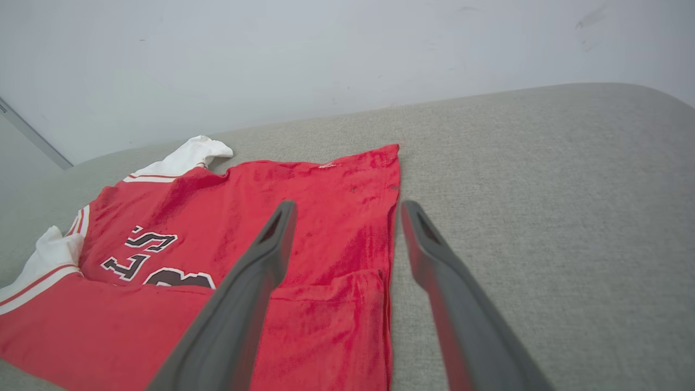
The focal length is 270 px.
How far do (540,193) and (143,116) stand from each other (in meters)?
0.878

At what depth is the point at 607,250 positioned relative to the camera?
167mm

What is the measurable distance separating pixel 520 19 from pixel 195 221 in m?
0.587

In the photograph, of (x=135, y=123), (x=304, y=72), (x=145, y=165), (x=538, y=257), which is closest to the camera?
(x=538, y=257)

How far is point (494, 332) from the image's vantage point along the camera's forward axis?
57 millimetres

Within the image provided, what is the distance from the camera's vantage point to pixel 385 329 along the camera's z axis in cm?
15.9

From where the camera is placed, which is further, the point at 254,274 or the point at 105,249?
the point at 105,249

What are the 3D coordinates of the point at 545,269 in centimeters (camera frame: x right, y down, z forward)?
(12.8, 5.0, 16.7)

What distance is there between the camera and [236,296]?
0.218ft

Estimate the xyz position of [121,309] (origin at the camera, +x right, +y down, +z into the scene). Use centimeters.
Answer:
(-18.2, 9.6, 20.6)

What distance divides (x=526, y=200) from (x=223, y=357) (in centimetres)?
22.9

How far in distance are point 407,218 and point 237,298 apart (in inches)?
2.35

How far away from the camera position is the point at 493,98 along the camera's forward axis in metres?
0.346

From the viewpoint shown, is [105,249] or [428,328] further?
[105,249]

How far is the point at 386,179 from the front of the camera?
0.824ft

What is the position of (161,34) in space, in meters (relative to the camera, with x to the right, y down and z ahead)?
(-0.390, -0.332, 0.541)

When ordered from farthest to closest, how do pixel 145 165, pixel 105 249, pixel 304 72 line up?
1. pixel 304 72
2. pixel 145 165
3. pixel 105 249

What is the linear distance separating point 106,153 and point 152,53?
0.458 metres

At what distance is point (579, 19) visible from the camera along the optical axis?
1.399ft

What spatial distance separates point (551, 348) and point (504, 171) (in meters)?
0.144

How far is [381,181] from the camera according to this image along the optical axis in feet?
0.823

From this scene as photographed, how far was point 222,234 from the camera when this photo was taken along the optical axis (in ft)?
0.805

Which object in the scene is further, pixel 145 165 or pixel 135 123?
pixel 135 123
